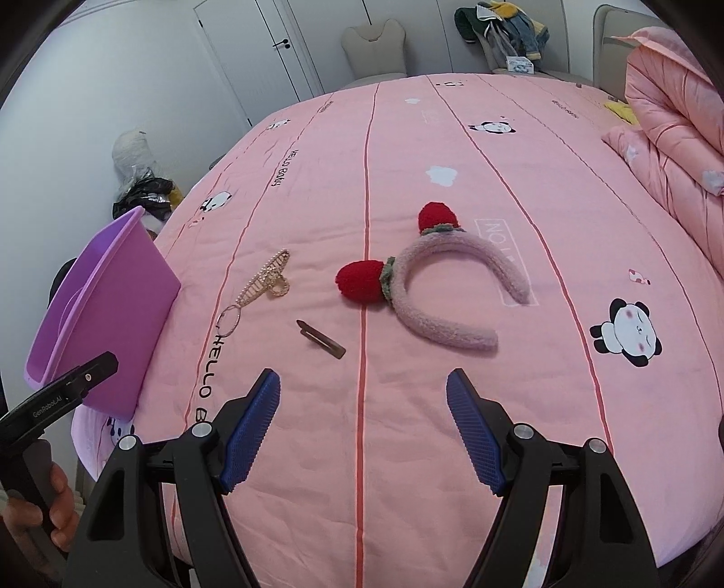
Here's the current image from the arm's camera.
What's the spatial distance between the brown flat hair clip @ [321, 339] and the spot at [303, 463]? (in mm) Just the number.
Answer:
144
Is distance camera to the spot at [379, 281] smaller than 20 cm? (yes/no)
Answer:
no
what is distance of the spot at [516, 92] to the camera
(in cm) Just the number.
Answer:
71.0
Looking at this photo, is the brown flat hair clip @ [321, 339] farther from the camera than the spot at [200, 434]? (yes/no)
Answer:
yes
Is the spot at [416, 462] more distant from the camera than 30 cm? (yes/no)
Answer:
no
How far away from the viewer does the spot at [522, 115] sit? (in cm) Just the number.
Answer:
57.7
